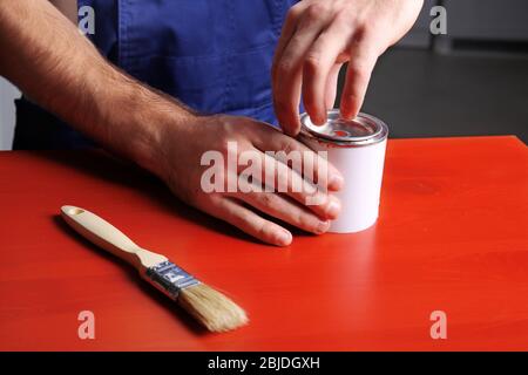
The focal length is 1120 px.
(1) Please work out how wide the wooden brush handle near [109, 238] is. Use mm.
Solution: 23 millimetres.
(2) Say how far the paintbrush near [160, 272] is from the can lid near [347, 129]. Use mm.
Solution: 259 millimetres.
